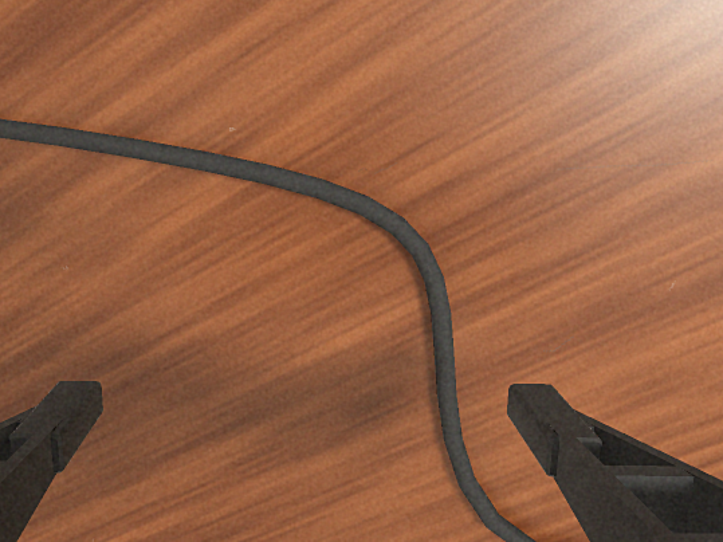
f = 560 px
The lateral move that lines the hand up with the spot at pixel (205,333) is 1.1 inches left.
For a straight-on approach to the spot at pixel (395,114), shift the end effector 0.8 inches right and 2.1 inches up.
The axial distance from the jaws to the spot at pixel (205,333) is 1.7 inches.
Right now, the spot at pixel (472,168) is 2.6 inches from the gripper tips.
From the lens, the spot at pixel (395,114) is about 5.2 inches away.
